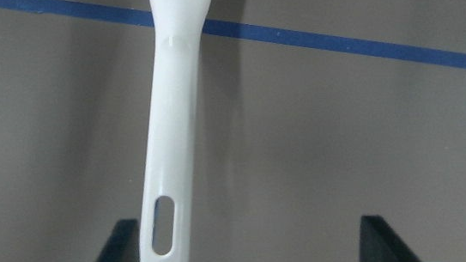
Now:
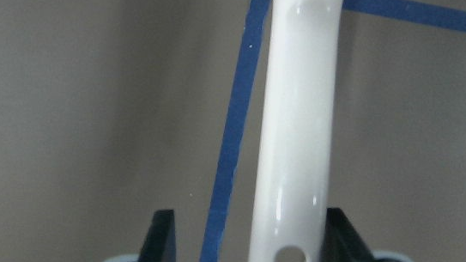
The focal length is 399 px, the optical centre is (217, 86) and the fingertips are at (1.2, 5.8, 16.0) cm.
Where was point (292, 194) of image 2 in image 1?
[165, 162]
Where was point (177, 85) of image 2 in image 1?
[112, 98]
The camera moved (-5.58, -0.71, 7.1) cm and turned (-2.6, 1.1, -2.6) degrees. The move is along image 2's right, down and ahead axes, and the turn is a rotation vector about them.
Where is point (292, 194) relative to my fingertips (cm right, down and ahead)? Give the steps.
Same point in image 1: (165, 162)
Lens distortion: small
With the camera's turn undone = (165, 162) rotated by (2.6, -1.1, 2.6) degrees = (155, 141)
Parallax in x = 155 − 292 = -137 px
Pixels from centre = 155 − 217 = -62 px
Depth = (focal length × move right − pixels from centre × move ahead) ÷ parallax = (399 × (-5.58) − (-62) × 7.1) ÷ (-137) = (-2226.42 − (-440.2)) ÷ (-137) = -1786.22 ÷ (-137) = 13.0 cm
Right of the camera = (x − centre x) × depth ÷ focal length = (292 − 217) × 13.0 ÷ 399 = 2.4 cm
Down from the camera = (y − centre y) × depth ÷ focal length = (194 − 86) × 13.0 ÷ 399 = 3.5 cm
Offset = (right, down, depth) − fingertips = (2.4, 3.5, 13.0) − (1.2, 5.8, 16.0) = (1.2, -2.3, -3.0) cm
Between the fingers? no
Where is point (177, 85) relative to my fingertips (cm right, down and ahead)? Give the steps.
Same point in image 1: (112, 98)
Lens distortion: small
With the camera's turn undone = (112, 98) rotated by (2.6, -1.1, 2.6) degrees = (104, 75)
Parallax in x = 104 − 177 = -73 px
Pixels from centre = 104 − 217 = -113 px
Depth = (focal length × move right − pixels from centre × move ahead) ÷ parallax = (399 × (-5.58) − (-113) × 7.1) ÷ (-73) = (-2226.42 − (-802.3)) ÷ (-73) = -1424.12 ÷ (-73) = 19.5 cm
Right of the camera = (x − centre x) × depth ÷ focal length = (177 − 217) × 19.5 ÷ 399 = -2.0 cm
Down from the camera = (y − centre y) × depth ÷ focal length = (85 − 86) × 19.5 ÷ 399 = 0.0 cm
Offset = (right, down, depth) − fingertips = (-2.0, 0.0, 19.5) − (1.2, 5.8, 16.0) = (-3.2, -5.8, 3.5) cm
Between the fingers? no
